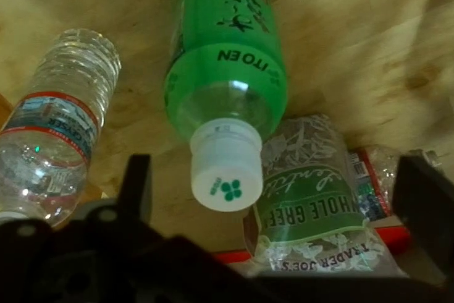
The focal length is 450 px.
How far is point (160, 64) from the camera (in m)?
0.398
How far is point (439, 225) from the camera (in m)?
0.131
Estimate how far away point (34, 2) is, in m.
0.366
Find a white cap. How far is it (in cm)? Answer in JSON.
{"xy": [227, 140], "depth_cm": 18.8}
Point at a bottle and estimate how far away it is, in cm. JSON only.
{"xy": [35, 167], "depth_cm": 26.7}
